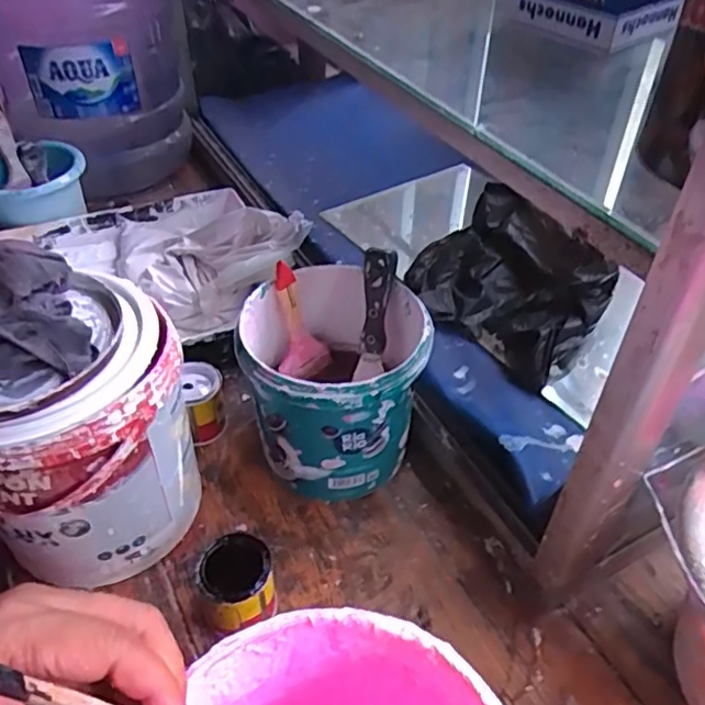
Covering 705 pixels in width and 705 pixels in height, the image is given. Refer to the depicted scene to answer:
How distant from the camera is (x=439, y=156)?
962 millimetres

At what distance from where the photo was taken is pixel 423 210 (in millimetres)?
1236

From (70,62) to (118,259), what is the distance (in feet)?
0.837

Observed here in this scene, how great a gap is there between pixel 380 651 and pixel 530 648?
21.9cm

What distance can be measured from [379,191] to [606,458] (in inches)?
24.87

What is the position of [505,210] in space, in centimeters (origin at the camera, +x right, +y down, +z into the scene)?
(18.4, -17.1, 78.4)

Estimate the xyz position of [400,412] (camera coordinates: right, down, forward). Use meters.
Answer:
(0.041, 0.052, 0.563)

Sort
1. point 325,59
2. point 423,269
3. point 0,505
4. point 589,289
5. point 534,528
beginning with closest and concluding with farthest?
point 0,505 < point 534,528 < point 589,289 < point 423,269 < point 325,59

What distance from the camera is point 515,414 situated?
62.1 centimetres

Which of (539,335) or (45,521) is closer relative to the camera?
(45,521)

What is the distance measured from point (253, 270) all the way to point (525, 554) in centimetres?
42.8

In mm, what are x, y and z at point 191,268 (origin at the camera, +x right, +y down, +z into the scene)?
(-188, -98, 763)

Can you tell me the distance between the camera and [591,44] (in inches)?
23.24

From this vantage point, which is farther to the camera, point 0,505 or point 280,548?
point 280,548

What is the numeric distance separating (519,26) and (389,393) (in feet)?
1.247

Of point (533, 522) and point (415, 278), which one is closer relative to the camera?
point (533, 522)

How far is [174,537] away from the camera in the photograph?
0.565m

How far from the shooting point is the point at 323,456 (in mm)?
563

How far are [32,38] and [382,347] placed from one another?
0.678m

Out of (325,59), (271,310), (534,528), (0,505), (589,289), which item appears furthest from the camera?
(325,59)

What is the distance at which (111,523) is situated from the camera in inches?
19.70

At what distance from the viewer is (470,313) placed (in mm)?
722

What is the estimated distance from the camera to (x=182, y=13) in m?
1.098
